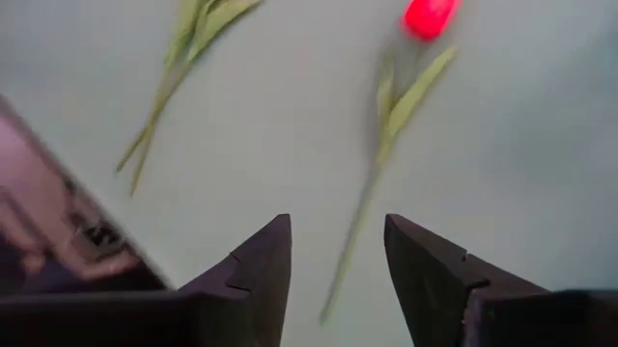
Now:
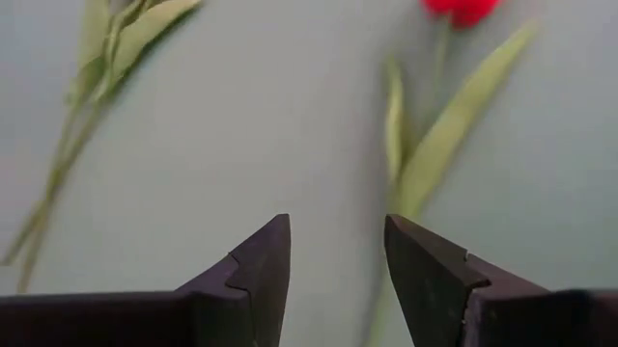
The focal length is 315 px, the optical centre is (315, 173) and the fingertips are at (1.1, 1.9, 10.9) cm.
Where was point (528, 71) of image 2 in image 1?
[455, 69]
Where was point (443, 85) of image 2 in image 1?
[414, 72]
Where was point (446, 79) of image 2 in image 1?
[416, 69]
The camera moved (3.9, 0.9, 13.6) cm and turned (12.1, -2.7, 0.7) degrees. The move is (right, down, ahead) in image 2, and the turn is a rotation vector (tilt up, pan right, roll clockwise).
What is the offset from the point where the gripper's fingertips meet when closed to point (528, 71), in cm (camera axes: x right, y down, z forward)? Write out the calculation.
In image 1: (455, 69)
Lens distortion: small
Without the rotation = (455, 69) rotated by (-12.1, 2.7, -0.7) degrees = (465, 136)
Shift in y = 136 − 71 = 65 px
Pixels from centre = 136 − 173 = -37 px
Depth = (focal length × move down − pixels from centre × move ahead) / shift = (315 × 0.9 − (-37) × 13.6) / 65 = (283.5 − (-503.2)) / 65 = 786.7 / 65 = 12.1 cm
Right of the camera = (x − centre x) × depth / focal length = (528 − 315) × 12.1 / 315 = 8.2 cm
Down from the camera = (y − centre y) × depth / focal length = (71 − 173) × 12.1 / 315 = -3.9 cm
Offset = (right, down, depth) − fingertips = (8.2, -3.9, 12.1) − (1.1, 1.9, 10.9) = (7.1, -5.8, 1.2) cm
Would closing now pinch that exact spot? no
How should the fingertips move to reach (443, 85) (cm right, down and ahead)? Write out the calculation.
In image 1: (414, 72)
Lens distortion: small
Without the rotation = (414, 72) rotated by (-12.1, 2.7, -0.7) degrees = (425, 139)
Shift in y = 139 − 85 = 54 px
Pixels from centre = 139 − 173 = -34 px
Depth = (focal length × move down − pixels from centre × move ahead) / shift = (315 × 0.9 − (-34) × 13.6) / 54 = (283.5 − (-462.4)) / 54 = 745.9 / 54 = 13.8 cm
Right of the camera = (x − centre x) × depth / focal length = (443 − 315) × 13.8 / 315 = 5.6 cm
Down from the camera = (y − centre y) × depth / focal length = (85 − 173) × 13.8 / 315 = -3.9 cm
Offset = (right, down, depth) − fingertips = (5.6, -3.9, 13.8) − (1.1, 1.9, 10.9) = (4.5, -5.8, 2.9) cm
Would closing now pinch that exact spot? no
